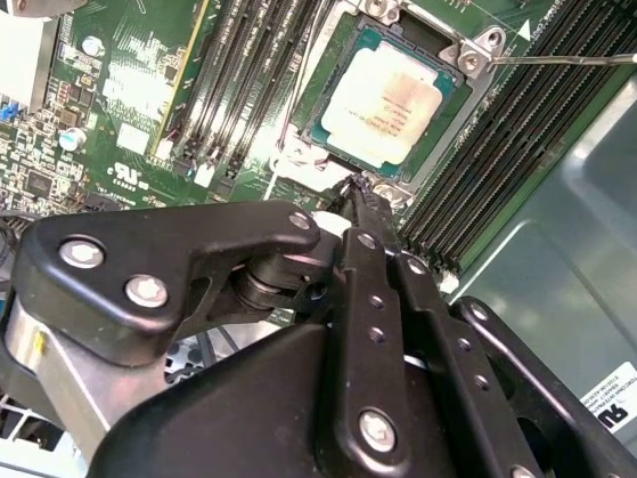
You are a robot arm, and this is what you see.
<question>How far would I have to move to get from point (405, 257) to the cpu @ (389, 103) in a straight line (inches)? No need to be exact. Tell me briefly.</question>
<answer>Around 3 inches, point to point.</answer>
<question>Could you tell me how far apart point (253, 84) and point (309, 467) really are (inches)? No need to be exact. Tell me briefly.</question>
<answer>~7 inches</answer>
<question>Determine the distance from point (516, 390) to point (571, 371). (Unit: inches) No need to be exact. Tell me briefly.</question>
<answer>roughly 3 inches</answer>
